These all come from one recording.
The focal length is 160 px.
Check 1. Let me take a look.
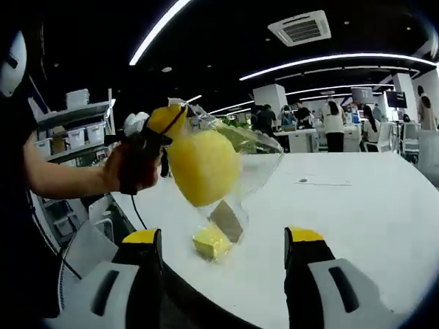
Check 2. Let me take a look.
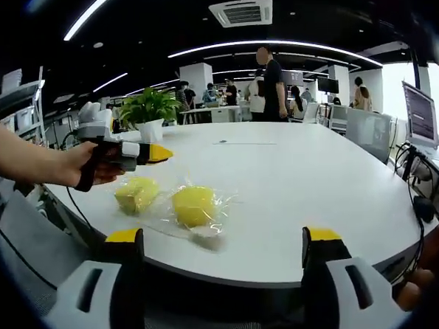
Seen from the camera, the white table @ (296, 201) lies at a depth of 281 millimetres.
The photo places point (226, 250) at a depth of 203 millimetres.
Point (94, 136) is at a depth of 186 millimetres.
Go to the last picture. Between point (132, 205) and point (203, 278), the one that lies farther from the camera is point (132, 205).
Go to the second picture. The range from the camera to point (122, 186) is 317 millimetres.
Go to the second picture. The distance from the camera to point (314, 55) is 3499 millimetres.
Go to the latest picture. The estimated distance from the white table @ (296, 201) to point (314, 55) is 5761 millimetres.
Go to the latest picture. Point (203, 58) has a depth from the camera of 4613 millimetres.
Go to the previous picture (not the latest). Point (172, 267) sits 289 millimetres from the camera.
